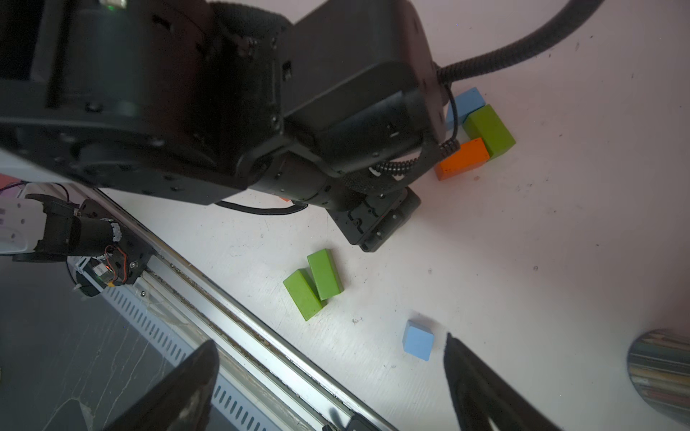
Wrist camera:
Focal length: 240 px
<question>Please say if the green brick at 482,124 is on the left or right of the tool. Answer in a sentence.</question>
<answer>In this image, the green brick at 482,124 sits on the gripper's right.</answer>
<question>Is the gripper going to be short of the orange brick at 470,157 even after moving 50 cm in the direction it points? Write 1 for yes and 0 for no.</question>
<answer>0</answer>
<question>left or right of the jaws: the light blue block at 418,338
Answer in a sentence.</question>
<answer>Measured against the claw, the light blue block at 418,338 lies right.</answer>
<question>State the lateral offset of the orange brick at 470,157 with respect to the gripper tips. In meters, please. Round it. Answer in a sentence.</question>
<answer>I need to move sideways to line up with the orange brick at 470,157, and the move is 0.18 m to the right.</answer>
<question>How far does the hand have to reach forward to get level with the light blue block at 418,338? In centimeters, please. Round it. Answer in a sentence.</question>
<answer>Only counting the approach direction, the light blue block at 418,338 is forward of the fingertip plane by 14 cm.</answer>
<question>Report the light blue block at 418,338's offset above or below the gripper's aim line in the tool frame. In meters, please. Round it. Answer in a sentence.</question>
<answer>The TCP, moving up or down in the gripper frame to center on the light blue block at 418,338, needs to go 0.17 m down.</answer>
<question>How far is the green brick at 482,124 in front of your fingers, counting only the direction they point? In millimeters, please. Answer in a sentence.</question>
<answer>The along-axis distance from the fingertips to the green brick at 482,124 works out to 280 mm.</answer>
